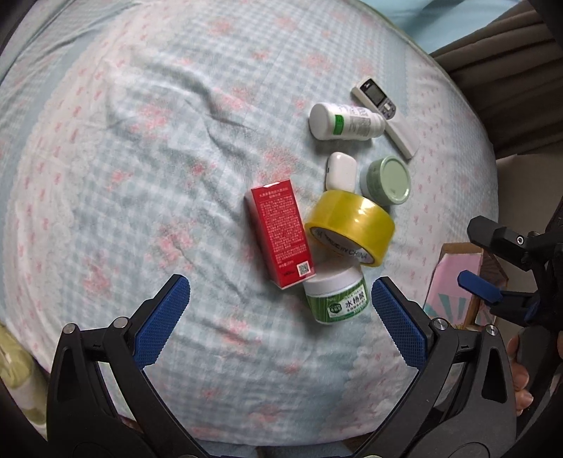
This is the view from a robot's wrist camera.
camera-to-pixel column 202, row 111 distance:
227 mm
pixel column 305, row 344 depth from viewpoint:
245 mm
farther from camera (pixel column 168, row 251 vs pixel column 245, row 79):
Pixel column 245, row 79
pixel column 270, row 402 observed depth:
219 mm
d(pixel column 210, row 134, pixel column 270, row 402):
362 mm
